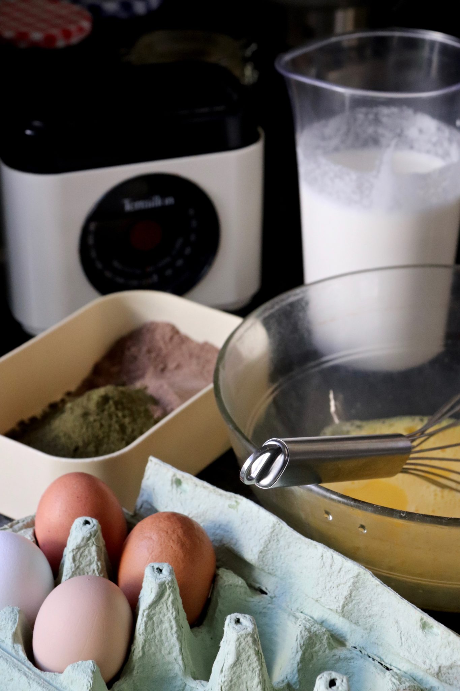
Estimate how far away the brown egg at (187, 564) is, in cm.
97.1
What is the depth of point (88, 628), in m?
0.93
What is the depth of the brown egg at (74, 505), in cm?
99.6
